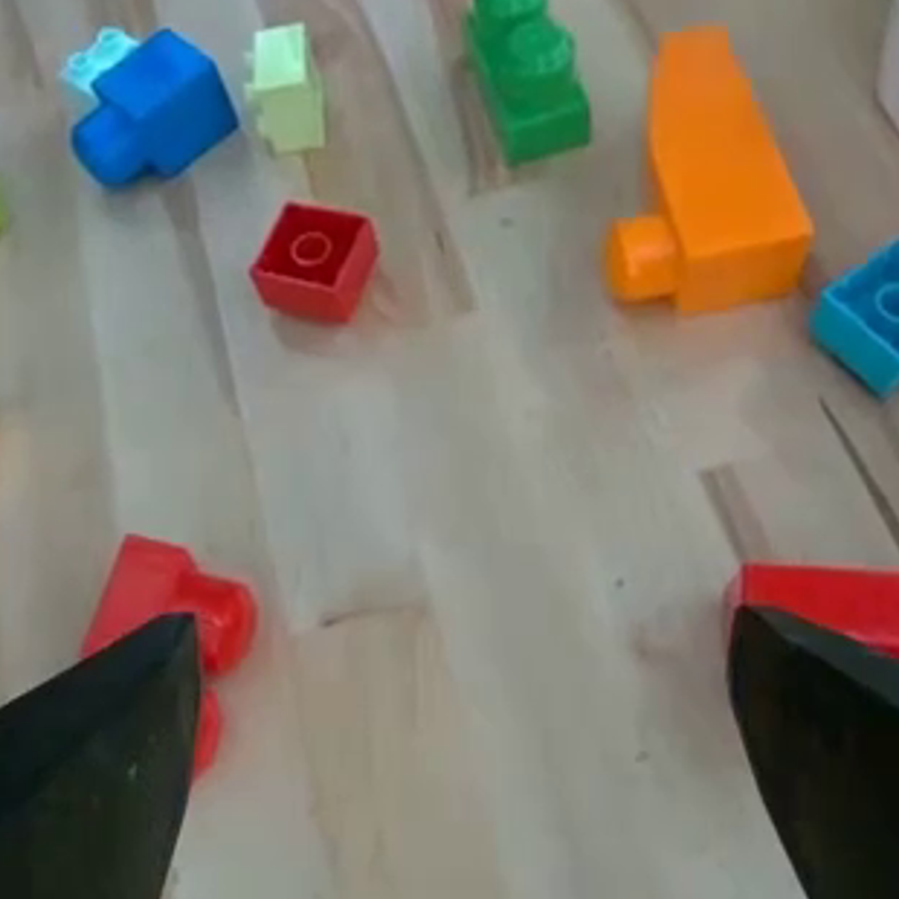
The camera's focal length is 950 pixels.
Which way should I push the green block at (520, 65) to get it closer to the orange block at (714, 166): left or right, from the camera's view? -> right
To move the view from the blue block at (163, 111) over to the green block at (520, 65), should the frame pan right or left? -> right
In the camera image, which one lacks the other on its right side: the blue block at (163, 111) or the orange block at (714, 166)? -> the orange block
Using top-left origin pixel coordinates, which of the green block at (520, 65) or the small red block at (311, 253) has the maximum vertical coordinate? -> the small red block
With y pointing up, when moving the mouse from the green block at (520, 65) to the small red block at (311, 253), is the vertical offset positive or negative? -> negative
